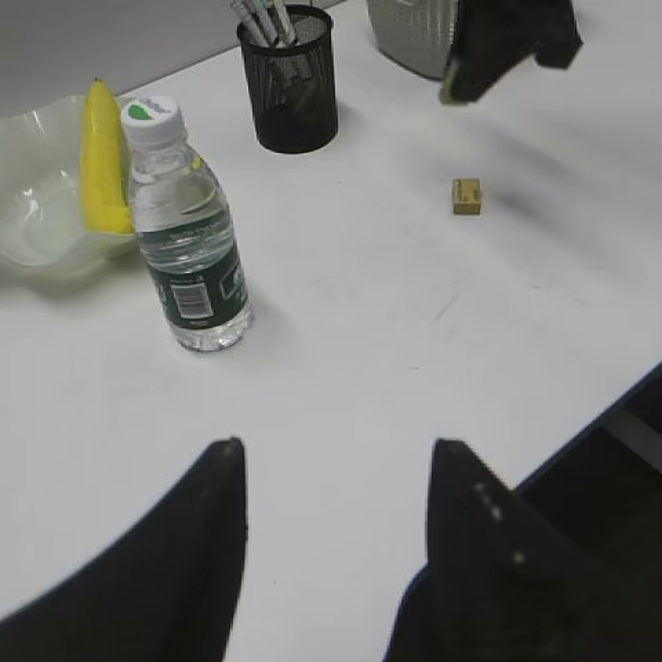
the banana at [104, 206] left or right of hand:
left
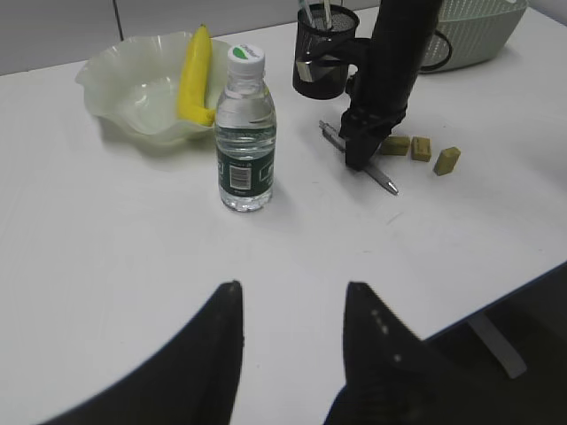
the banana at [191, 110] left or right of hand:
left
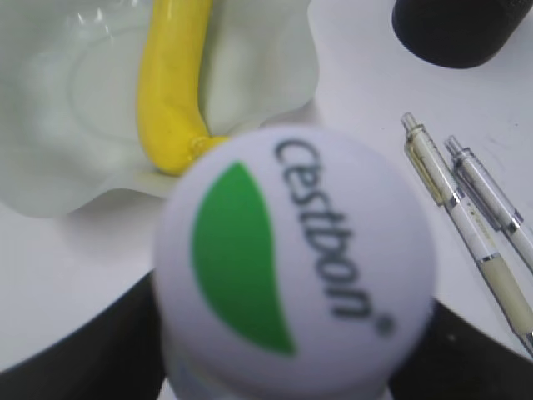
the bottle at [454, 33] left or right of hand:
right
